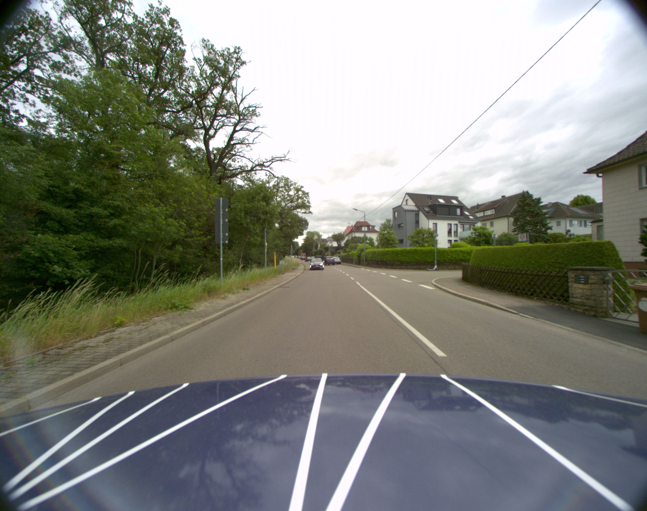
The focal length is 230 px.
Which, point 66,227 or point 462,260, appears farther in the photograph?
point 462,260

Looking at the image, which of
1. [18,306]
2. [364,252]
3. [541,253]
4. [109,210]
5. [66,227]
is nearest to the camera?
[541,253]

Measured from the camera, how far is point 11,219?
766 centimetres

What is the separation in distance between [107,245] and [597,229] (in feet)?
89.4

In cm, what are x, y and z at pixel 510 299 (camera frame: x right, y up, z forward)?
(635, -147, 777)

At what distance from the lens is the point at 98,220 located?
10.1 meters

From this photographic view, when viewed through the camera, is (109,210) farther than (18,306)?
Yes

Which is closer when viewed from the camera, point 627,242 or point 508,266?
point 508,266

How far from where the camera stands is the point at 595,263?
5927 mm

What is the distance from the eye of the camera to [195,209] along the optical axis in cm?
1511

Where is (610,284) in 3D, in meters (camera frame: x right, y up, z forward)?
(6.42, -0.64, 5.11)

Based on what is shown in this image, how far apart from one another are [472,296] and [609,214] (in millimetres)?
12620

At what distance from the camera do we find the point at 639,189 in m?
11.9

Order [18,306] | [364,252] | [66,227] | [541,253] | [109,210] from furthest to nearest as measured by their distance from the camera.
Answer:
1. [364,252]
2. [109,210]
3. [66,227]
4. [18,306]
5. [541,253]

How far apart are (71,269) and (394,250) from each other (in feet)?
85.5

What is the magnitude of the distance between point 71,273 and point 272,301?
25.3ft

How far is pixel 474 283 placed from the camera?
34.7ft

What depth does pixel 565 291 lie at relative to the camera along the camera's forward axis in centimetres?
606

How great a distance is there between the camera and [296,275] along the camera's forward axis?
1982cm

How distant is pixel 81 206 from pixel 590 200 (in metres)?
101

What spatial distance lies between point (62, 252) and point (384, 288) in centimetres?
1272

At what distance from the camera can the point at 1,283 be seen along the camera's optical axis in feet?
24.2

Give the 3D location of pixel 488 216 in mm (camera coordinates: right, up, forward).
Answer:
(33585, 7893, 46756)
